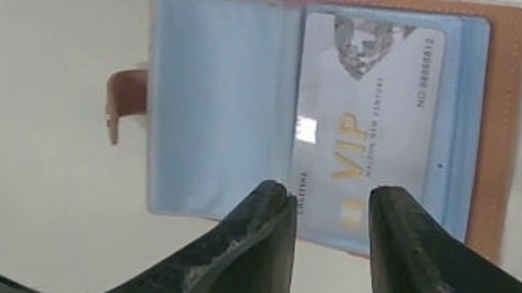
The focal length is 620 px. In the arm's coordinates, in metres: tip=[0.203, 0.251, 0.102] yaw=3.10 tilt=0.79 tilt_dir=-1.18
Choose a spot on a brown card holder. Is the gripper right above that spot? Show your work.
Brown card holder: pixel (510, 22)
Where the gripper would land: (430, 137)
Offset right in the image ≈ 0.027 m
Offset up in the image ≈ 0.042 m
Image right, in the arm's axes = (cos(yaw), sin(yaw)) = (cos(3.10), sin(3.10)) = (-0.999, 0.042)
Image up, in the arm's axes = (-sin(yaw), cos(yaw)) = (-0.042, -0.999)
Move = offset right × image right + offset up × image up = 0.027 × (-0.999, 0.042) + 0.042 × (-0.042, -0.999) = (-0.029, -0.041) m
Target = tip + move = (0.203, 0.251) + (-0.029, -0.041) = (0.174, 0.210) m
Length of the move = √((-0.029)² + (-0.041)²) = 0.050 m
Lined up (within 0.02 m)? 0.050 ≥ 0.02, so no
